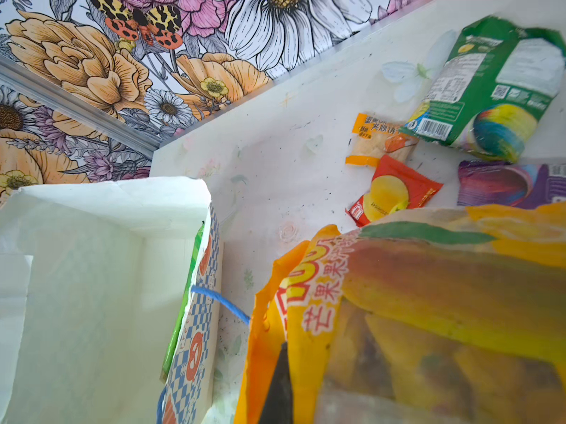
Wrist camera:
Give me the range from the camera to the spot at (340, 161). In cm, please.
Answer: 39.3
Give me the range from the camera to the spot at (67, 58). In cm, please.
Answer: 56.9
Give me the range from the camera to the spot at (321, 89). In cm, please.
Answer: 46.4
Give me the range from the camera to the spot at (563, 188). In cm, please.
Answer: 21.2
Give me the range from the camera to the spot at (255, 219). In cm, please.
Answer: 46.6
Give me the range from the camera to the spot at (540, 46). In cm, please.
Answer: 25.0
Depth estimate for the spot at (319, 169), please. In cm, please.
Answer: 41.3
